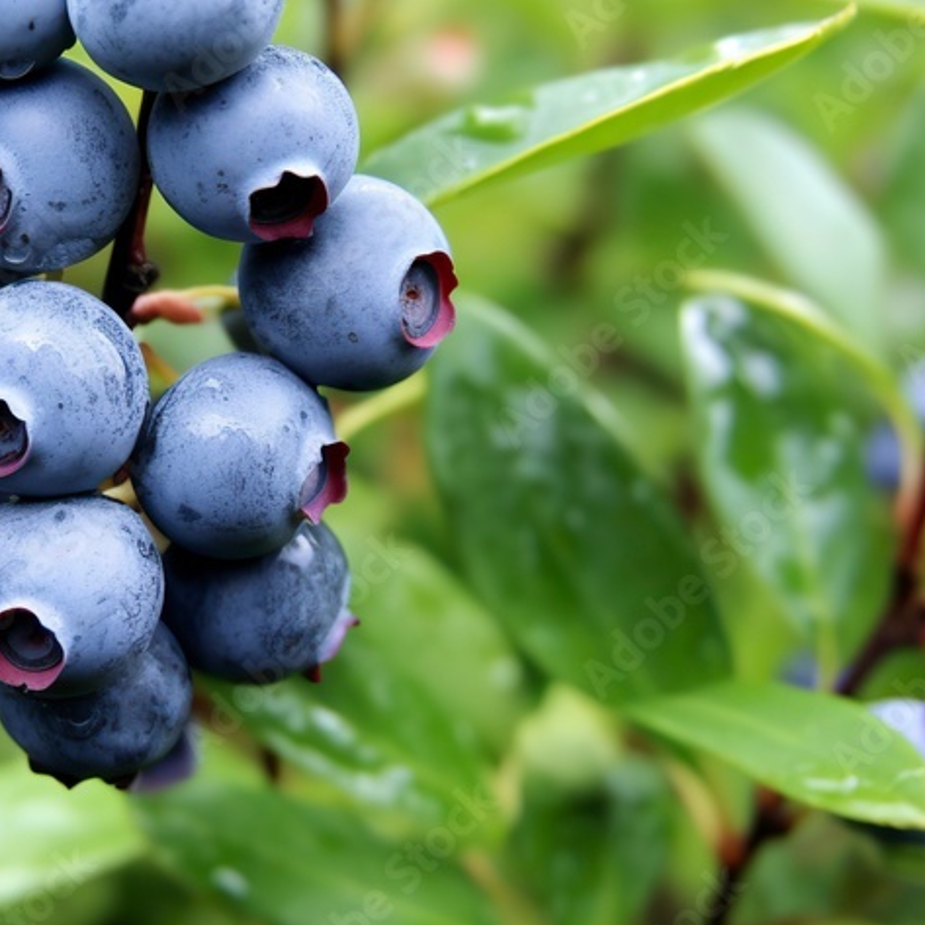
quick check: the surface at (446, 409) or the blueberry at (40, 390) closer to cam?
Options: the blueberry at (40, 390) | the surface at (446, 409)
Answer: the blueberry at (40, 390)
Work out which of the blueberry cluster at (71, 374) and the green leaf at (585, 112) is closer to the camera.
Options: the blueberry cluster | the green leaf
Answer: the blueberry cluster
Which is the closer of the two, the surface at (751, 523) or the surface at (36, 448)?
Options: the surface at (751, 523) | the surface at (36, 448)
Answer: the surface at (36, 448)
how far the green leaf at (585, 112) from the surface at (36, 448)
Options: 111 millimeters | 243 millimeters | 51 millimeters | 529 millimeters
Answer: 51 millimeters
